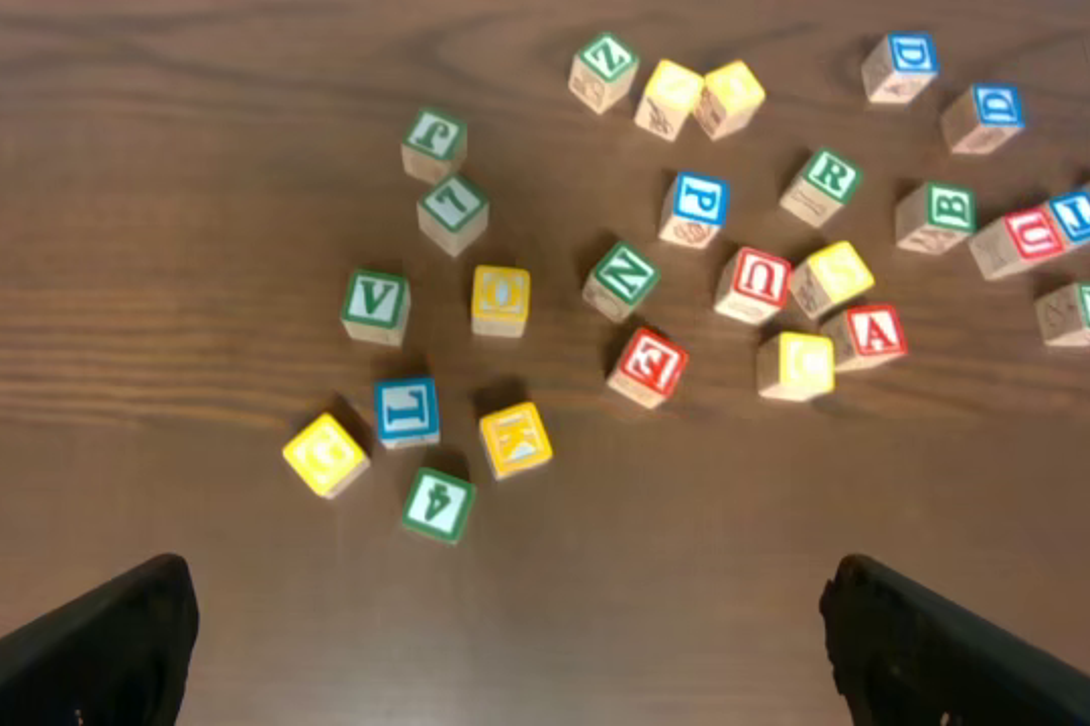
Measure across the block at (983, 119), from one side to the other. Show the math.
True span ≈ 4.1 cm
Edge pixels: (963, 94), (1002, 142)
Span in the image = √((1002 − 963)² + (142 − 94)²) = 62 px
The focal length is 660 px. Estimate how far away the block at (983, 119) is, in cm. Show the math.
Distance from the camera = focal length × true span ÷ span in the image = 660 × 4.1 ÷ 62 = 43.6 cm
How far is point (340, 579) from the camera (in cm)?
34.0
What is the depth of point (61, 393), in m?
0.36
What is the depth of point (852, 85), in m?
0.45
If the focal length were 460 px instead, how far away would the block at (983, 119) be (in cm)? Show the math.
Distance from the camera = focal length × true span ÷ span in the image = 460 × 4.1 ÷ 62 = 30.4 cm
